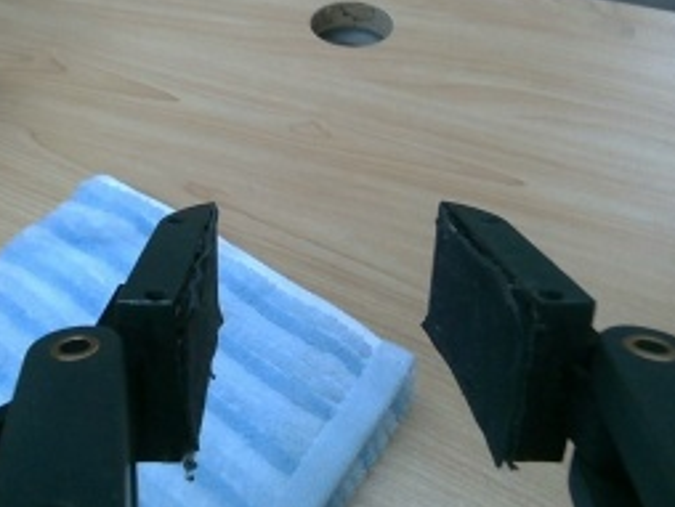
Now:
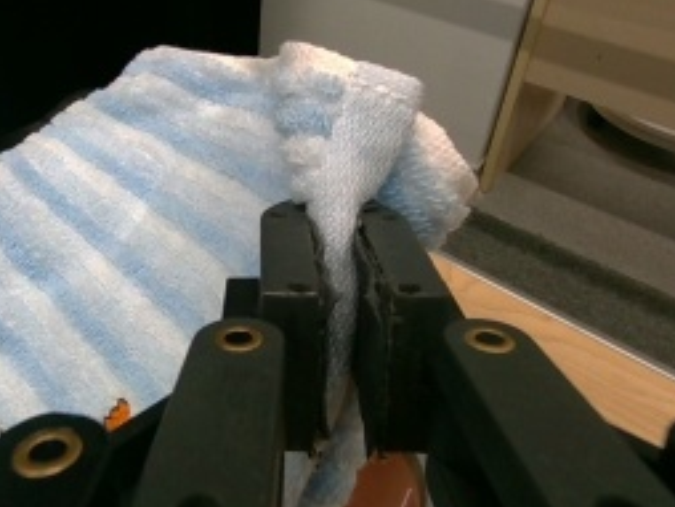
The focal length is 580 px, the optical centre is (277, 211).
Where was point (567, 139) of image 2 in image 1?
out of view
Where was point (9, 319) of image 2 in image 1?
out of view
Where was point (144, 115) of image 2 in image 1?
moved
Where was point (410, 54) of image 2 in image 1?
out of view
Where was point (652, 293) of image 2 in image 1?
hidden
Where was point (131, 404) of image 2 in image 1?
out of view
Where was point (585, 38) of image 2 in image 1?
out of view
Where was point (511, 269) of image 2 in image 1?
hidden
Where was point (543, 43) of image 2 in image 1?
out of view
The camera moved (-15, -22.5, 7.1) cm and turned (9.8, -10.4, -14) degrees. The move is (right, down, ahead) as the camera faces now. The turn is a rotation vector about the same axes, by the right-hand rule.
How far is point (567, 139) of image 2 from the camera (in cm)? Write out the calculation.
In image 1: out of view, so can't triangulate
Depth ≈ 167.3 cm
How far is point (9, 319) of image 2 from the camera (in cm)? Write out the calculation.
In image 1: out of view, so can't triangulate
Depth ≈ 15.0 cm
